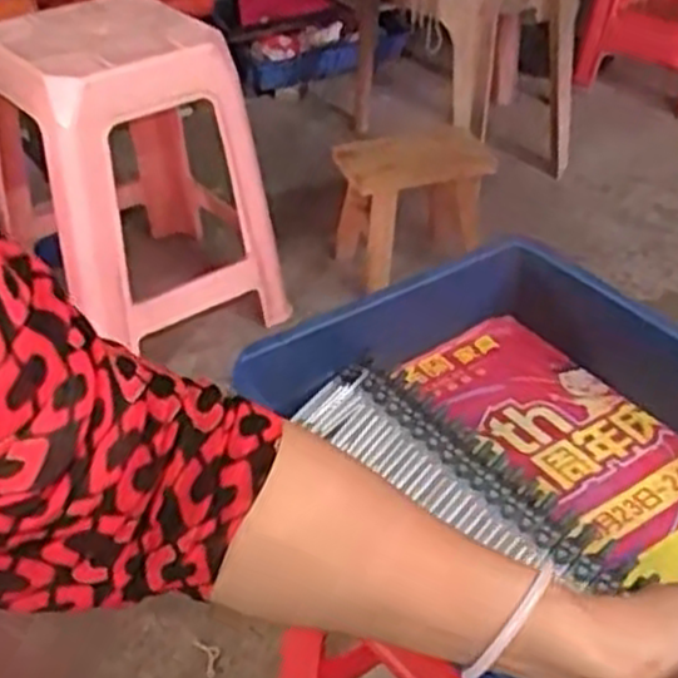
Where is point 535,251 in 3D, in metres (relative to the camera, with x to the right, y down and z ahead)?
(0.151, -0.066, 0.731)

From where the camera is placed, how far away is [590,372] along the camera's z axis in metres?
0.725

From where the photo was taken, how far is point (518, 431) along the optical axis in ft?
2.253

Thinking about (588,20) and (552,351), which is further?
(588,20)

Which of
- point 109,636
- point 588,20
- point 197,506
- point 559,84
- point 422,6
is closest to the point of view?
point 197,506

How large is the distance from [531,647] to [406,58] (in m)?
1.893

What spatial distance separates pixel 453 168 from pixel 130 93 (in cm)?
49.5

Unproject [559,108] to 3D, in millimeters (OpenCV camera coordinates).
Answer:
(416, -430, 1825)

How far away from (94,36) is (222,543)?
42.87 inches

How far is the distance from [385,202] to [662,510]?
0.968 metres

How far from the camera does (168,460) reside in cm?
37.0

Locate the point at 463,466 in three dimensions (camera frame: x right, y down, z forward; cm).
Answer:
(8.1, 8.4, 61.1)

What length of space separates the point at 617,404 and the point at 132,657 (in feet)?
2.158

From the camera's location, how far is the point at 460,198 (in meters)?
1.491

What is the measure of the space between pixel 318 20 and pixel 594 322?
1.519 meters

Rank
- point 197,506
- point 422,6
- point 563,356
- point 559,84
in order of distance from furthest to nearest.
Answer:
point 559,84, point 422,6, point 563,356, point 197,506

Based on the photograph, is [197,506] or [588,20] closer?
[197,506]

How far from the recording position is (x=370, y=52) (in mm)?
2042

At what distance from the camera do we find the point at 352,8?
2028 millimetres

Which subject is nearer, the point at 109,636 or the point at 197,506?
the point at 197,506

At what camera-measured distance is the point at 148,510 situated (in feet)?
1.221

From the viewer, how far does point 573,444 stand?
674 mm

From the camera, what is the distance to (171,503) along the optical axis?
1.232 feet
